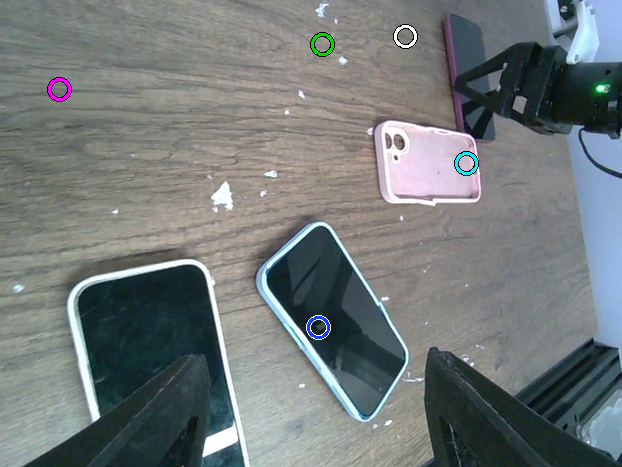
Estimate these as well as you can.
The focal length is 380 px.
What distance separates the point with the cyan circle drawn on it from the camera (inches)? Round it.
approximately 17 inches
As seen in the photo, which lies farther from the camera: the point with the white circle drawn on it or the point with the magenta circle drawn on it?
the point with the white circle drawn on it
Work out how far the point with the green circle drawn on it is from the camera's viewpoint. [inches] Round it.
approximately 13 inches
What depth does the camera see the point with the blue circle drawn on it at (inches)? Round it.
approximately 11 inches
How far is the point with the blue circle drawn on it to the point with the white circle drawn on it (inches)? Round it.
approximately 12 inches
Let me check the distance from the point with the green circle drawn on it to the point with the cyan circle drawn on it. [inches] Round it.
approximately 8 inches
